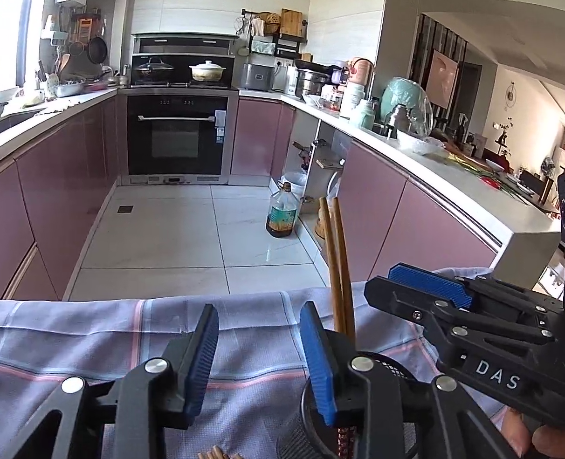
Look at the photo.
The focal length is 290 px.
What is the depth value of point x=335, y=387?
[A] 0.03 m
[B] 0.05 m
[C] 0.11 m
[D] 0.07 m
[D] 0.07 m
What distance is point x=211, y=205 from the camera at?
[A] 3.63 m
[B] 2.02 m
[B] 2.02 m
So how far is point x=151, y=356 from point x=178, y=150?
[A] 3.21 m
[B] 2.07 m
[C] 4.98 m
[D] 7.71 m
[B] 2.07 m
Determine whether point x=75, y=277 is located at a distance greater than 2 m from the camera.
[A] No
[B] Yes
[A] No
